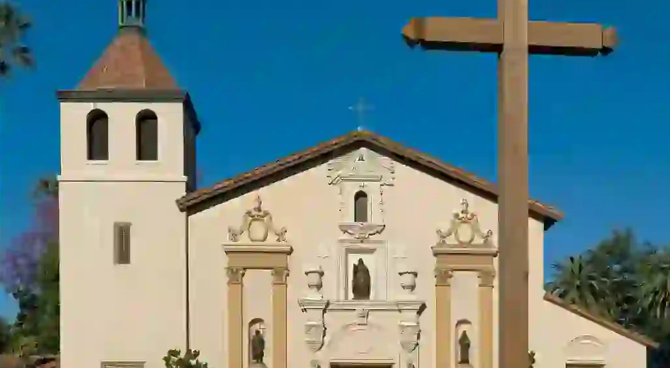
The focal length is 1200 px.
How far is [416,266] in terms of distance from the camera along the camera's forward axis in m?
28.7

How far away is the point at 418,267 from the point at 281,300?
3.40m

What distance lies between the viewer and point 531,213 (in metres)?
28.9

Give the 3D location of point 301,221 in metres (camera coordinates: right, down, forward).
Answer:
(-0.80, 0.90, 28.69)

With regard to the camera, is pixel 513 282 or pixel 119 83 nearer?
pixel 513 282

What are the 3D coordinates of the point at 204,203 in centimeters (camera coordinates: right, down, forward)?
(-314, 47, 2867)

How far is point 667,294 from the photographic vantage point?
53.0 meters

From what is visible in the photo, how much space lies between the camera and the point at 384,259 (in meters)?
28.7

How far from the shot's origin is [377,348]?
28.3 m

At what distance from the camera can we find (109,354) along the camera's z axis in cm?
2798

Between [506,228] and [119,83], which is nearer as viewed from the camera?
[506,228]

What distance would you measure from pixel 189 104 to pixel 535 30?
2309 centimetres

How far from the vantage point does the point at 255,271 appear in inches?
1118

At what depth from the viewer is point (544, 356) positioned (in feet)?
93.6

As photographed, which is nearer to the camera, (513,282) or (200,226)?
(513,282)

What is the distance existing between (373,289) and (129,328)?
5846mm

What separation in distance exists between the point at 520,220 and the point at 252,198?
21956 mm

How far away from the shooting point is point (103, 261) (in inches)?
1114

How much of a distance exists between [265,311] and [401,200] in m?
4.21

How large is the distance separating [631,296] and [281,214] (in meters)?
36.0

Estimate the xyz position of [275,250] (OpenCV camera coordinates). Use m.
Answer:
(-1.40, 1.57, 28.37)
